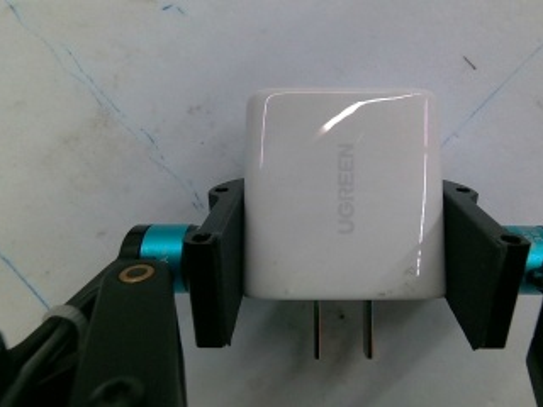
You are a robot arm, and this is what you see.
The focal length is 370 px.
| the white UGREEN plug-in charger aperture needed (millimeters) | 43 |
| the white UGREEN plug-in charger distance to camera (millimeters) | 80 |
